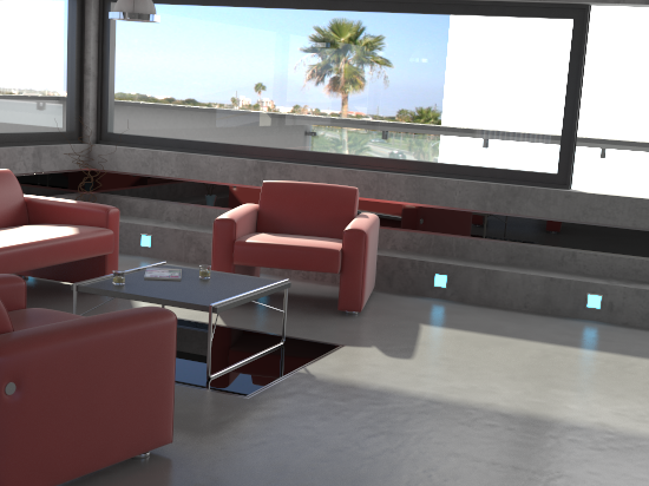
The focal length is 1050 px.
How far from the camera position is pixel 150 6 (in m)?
8.06

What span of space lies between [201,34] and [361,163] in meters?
2.03

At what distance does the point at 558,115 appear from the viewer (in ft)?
28.7

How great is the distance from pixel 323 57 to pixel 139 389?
5583 mm

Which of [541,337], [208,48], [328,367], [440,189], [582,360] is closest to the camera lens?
[328,367]

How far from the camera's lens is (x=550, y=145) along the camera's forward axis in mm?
8809

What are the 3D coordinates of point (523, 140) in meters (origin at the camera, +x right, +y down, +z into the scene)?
(1.68, -0.86, 8.90)

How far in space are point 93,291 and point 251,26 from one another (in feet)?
14.1

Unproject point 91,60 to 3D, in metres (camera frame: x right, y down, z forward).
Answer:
(-2.27, -1.77, 10.29)

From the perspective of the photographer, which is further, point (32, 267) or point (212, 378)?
point (32, 267)

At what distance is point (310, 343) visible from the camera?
22.7ft

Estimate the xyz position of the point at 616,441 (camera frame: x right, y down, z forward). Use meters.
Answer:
(1.49, 1.02, 5.30)

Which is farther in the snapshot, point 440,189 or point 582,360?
point 440,189

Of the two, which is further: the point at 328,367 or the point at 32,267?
the point at 32,267

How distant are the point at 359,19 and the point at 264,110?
123cm

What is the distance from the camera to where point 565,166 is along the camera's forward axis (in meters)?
8.73

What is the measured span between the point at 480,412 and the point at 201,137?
5.26 m

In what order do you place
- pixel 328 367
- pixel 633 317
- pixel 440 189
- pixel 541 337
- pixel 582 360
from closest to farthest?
pixel 328 367 → pixel 582 360 → pixel 541 337 → pixel 633 317 → pixel 440 189

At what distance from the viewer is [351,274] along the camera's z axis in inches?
306

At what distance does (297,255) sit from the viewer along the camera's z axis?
25.4 feet

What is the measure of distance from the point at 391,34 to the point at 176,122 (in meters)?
2.32

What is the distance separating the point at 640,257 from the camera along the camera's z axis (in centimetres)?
844

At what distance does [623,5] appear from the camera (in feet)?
27.6
